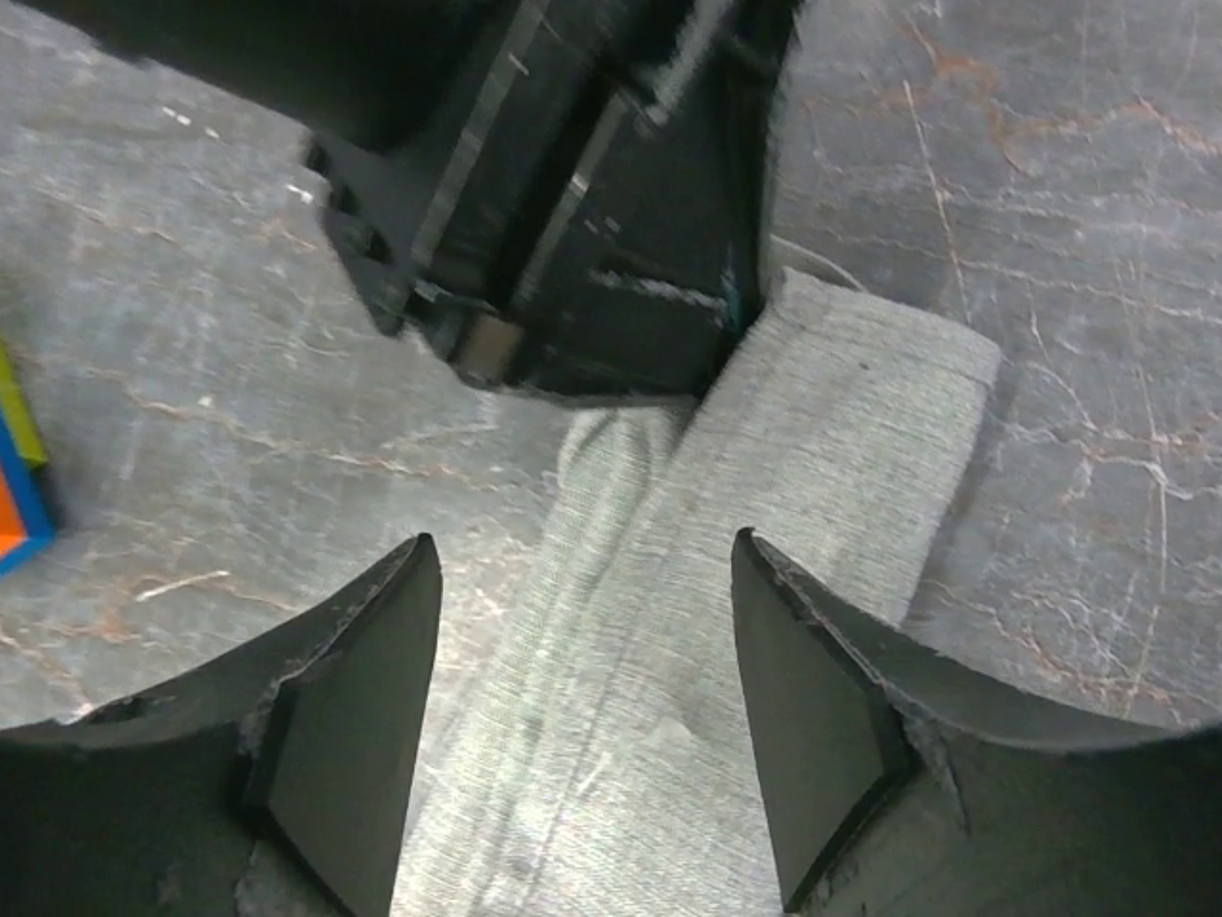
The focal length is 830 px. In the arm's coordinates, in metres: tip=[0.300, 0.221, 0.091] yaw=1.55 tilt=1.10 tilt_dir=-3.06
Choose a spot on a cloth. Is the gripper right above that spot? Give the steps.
Cloth: at (589, 816)
Where the gripper would land: (645, 577)
Offset right in the image ≈ -0.017 m
Offset up in the image ≈ -0.063 m
Image right, in the arm's axes = (cos(yaw), sin(yaw)) = (cos(1.55), sin(1.55)) = (0.021, 1.000)
Image up, in the arm's axes = (-sin(yaw), cos(yaw)) = (-1.000, 0.021)
Move = offset right · image right + offset up · image up = -0.017 · (0.021, 1.000) + (-0.063) · (-1.000, 0.021) = (0.063, -0.018) m
New position = tip + move = (0.300, 0.221) + (0.063, -0.018) = (0.363, 0.203) m
Length of the move = √(0.063² + (-0.018)²) = 0.066 m
Lined up (within 0.02 m)? 0.066 ≥ 0.02, so no
